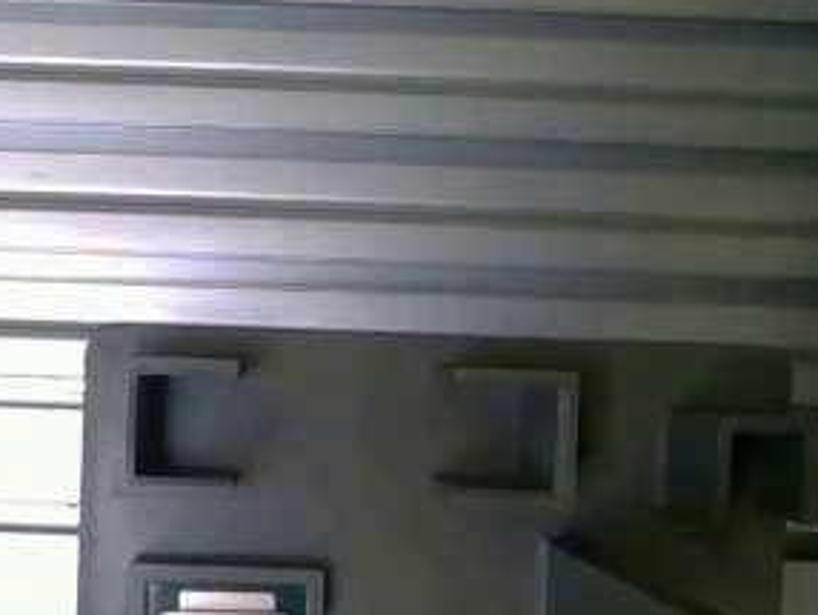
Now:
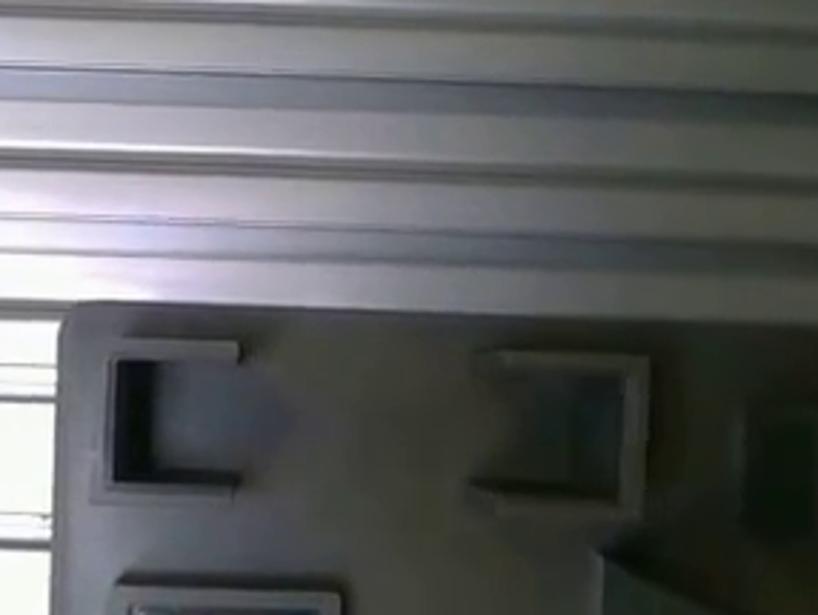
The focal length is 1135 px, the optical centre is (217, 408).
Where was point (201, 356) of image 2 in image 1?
[207, 371]
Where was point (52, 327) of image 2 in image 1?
[81, 345]
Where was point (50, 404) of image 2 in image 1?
[78, 410]
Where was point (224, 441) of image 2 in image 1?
[227, 442]
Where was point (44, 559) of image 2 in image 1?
[73, 542]
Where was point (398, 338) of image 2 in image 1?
[375, 356]
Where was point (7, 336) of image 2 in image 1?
[42, 352]
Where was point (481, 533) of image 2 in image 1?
[445, 521]
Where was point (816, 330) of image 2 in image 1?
[730, 349]
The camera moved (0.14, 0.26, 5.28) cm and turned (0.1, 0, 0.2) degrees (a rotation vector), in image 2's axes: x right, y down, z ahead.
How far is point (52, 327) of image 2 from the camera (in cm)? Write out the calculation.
Same point in image 1: (81, 345)
Lens distortion: small
With the camera's turn undone = (81, 345) rotated by (-0.1, 0, -0.2) degrees = (81, 347)
Shift in x = 81 - 52 = 29 px
Pixels from centre = 81 - 217 = -136 px
Depth = (focal length × move right - pixels from centre × move ahead) / shift = (1135 × 0.14 - (-136) × 5.28) / 29 = (158.9 - (-718.08)) / 29 = 876.98 / 29 = 30.2 cm
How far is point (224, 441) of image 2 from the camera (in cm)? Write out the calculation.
Same point in image 1: (227, 442)
Lens distortion: small
With the camera's turn undone = (227, 442) rotated by (-0.1, 0, -0.2) degrees = (227, 444)
Shift in x = 227 - 224 = 3 px, too small to triangulate
Depth ≈ 29.5 cm
